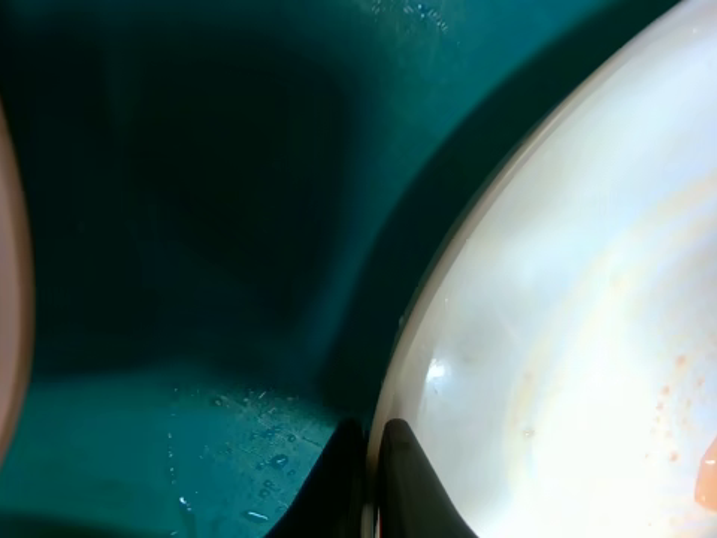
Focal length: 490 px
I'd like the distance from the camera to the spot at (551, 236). 88 mm
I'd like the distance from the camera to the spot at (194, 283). 85 mm
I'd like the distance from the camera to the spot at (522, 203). 85 mm
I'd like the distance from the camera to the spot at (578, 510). 120 mm
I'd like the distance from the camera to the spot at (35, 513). 99 mm
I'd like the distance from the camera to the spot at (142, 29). 71 mm
